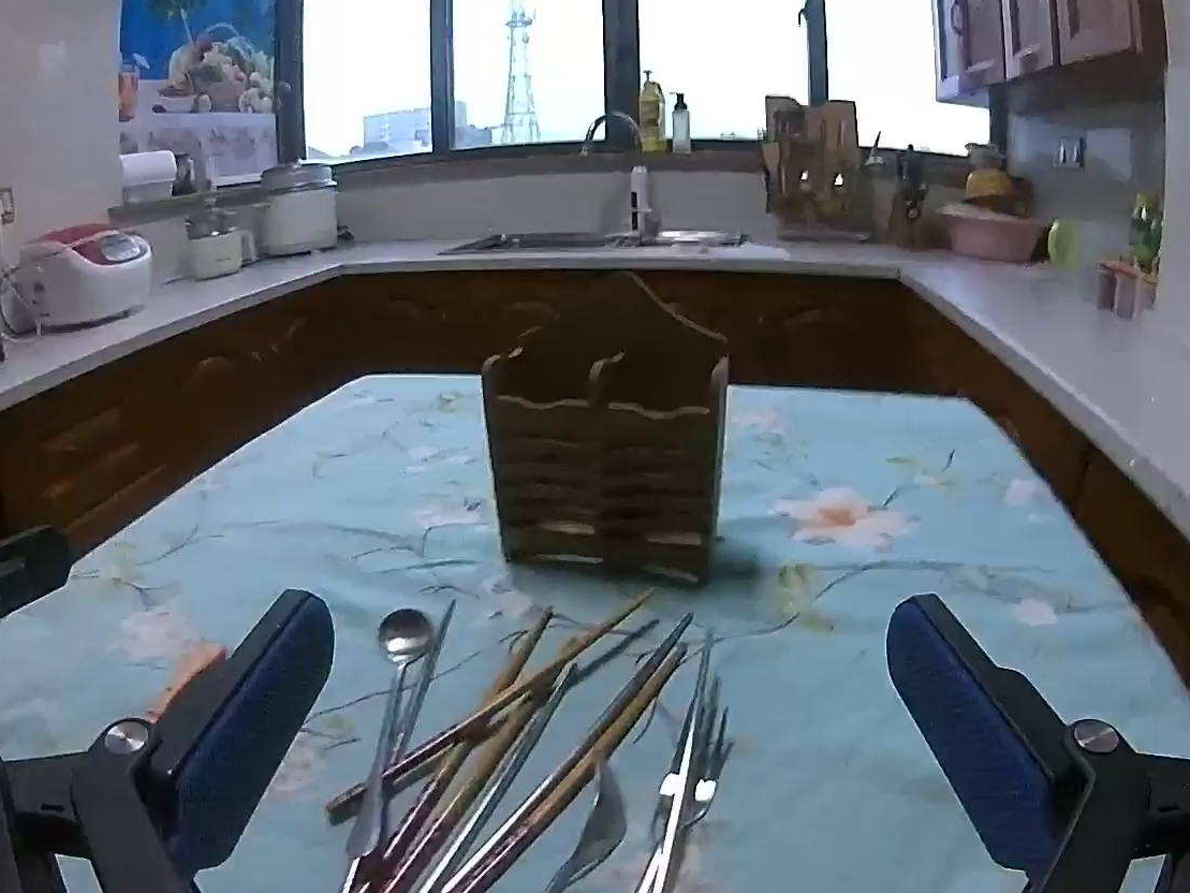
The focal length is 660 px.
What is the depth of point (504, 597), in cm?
42.4
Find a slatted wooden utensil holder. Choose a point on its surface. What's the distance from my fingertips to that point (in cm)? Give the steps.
Where the fingertips would meet: pixel (614, 582), depth ≈ 12.9 cm
Slatted wooden utensil holder: pixel (645, 459), depth ≈ 39.7 cm
Forward = object depth − fingertip depth = 39.7 − 12.9 = 26.8 cm
Right of the fingertips ≈ 2.1 cm
Down from the fingertips ≈ 0.0 cm
Total distance = √(forward² + right² + down²) = √(26.8² + 2.1² + 0.0²) = 26.9 cm
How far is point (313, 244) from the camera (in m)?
1.948
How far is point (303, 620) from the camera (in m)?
0.094
